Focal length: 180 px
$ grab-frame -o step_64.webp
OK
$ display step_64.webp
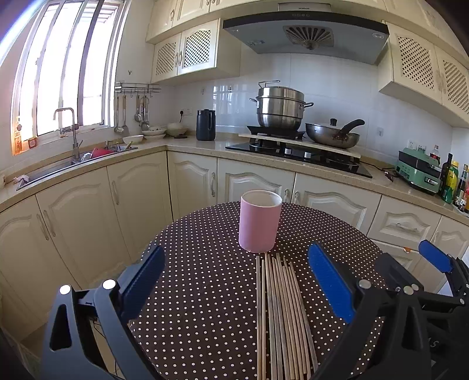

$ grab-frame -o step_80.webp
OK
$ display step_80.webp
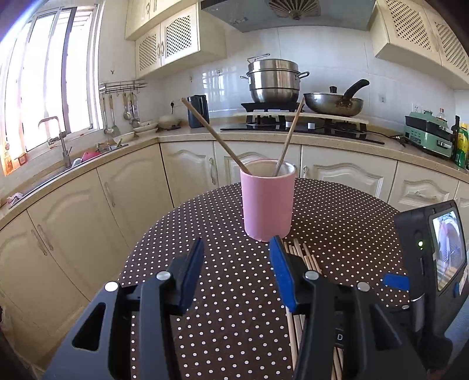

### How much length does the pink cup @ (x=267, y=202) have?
13.4 cm

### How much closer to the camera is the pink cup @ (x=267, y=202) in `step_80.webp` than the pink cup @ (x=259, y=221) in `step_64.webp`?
8.4 cm

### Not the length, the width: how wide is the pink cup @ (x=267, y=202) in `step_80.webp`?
7.6 cm

